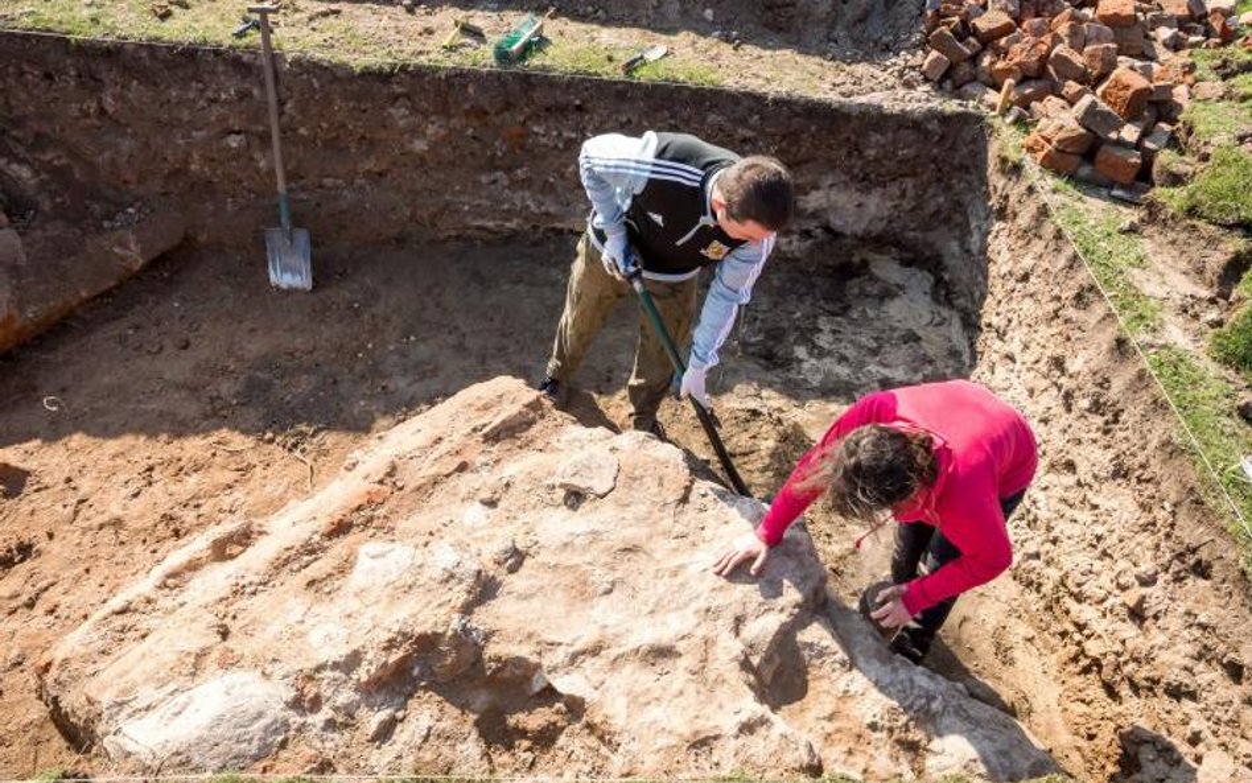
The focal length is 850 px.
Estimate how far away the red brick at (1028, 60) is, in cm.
569.1
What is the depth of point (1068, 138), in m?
5.145
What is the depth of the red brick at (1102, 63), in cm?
557.0
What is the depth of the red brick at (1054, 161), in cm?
517.6
